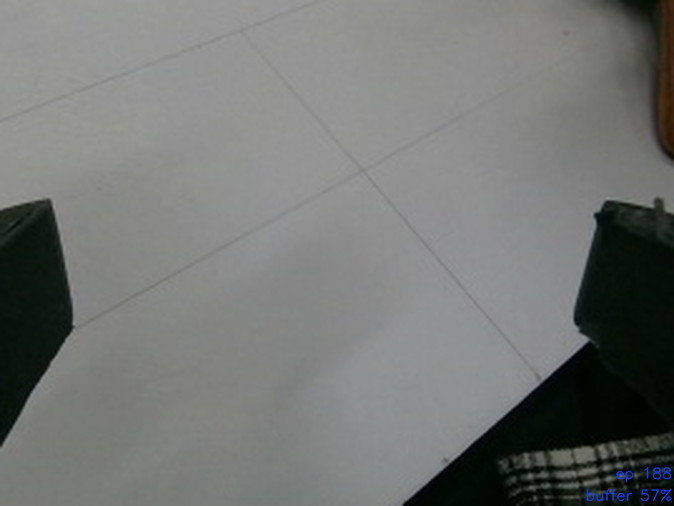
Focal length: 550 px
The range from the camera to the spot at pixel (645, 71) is 0.31 m.
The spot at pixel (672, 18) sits 0.29 m from the camera.
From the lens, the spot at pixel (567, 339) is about 0.22 m away.
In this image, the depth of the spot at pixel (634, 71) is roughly 0.31 m.
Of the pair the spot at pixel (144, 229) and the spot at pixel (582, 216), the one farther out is the spot at pixel (582, 216).
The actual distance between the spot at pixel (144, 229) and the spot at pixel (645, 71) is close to 0.27 m.
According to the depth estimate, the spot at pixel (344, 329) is 0.20 m from the camera.
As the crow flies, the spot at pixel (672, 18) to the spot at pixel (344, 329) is 0.24 m.
